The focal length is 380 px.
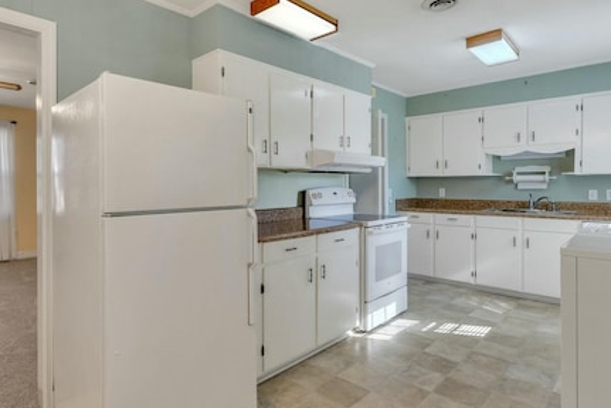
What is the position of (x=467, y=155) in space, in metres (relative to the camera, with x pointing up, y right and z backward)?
(0.64, 2.03, -5.09)

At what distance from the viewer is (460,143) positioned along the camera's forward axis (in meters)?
5.13

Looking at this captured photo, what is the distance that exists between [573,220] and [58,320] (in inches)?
181

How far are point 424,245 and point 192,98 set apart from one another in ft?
13.5

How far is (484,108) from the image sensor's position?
495cm

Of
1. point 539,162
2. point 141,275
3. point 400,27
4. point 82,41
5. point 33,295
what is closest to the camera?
point 141,275

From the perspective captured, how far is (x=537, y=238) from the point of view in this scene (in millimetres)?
4361

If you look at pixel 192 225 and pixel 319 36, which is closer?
pixel 192 225

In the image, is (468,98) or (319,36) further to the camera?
(468,98)

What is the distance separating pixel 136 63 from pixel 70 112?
878 mm

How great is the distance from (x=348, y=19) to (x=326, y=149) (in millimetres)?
1074

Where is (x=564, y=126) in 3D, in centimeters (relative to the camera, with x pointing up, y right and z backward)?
(87, 282, -449)

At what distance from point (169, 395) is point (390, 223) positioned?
250cm

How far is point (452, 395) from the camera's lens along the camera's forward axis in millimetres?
2450

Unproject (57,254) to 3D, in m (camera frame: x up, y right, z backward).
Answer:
(-0.26, -1.30, -1.84)

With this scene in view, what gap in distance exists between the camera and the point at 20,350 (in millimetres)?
2709

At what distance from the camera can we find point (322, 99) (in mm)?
3397

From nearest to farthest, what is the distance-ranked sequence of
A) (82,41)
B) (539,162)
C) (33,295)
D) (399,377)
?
(82,41) < (399,377) < (33,295) < (539,162)

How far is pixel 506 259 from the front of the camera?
4.54 m

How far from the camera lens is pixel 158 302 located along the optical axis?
1.58 metres

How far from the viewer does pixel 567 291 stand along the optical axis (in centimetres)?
210

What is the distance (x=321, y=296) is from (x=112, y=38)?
2284mm

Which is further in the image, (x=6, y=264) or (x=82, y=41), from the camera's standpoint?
(x=6, y=264)
